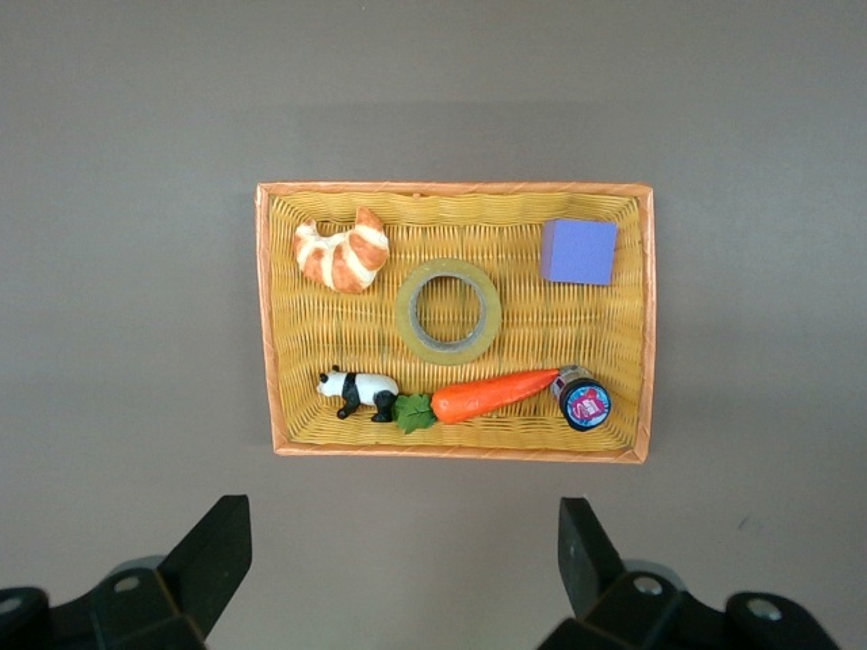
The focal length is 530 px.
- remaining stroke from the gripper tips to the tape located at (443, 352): 39.9 cm.
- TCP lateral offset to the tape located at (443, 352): Right by 1.6 cm.
